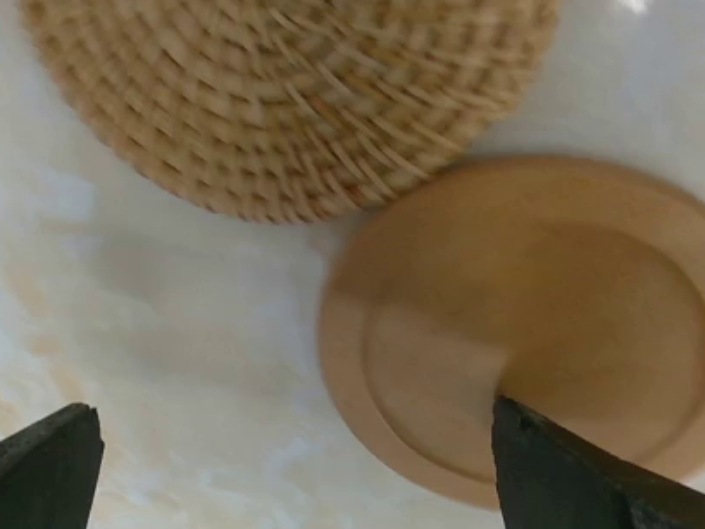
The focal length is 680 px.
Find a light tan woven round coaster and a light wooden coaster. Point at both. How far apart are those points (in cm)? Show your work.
Light tan woven round coaster: pixel (285, 68), depth ≈ 12.4 cm
Light wooden coaster: pixel (573, 286), depth ≈ 13.3 cm
Gap in the image plane ≈ 7.0 cm
Depth gap = 13.3 - 12.4 = 0.9 cm
Straight-line distance = sqrt(gap in the image plane^2 + depth gap^2) = sqrt(7.0^2 + 0.9^2) = 7.1 cm
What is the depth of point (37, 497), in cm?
11.4
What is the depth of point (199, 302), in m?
0.164
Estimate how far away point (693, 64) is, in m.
0.109
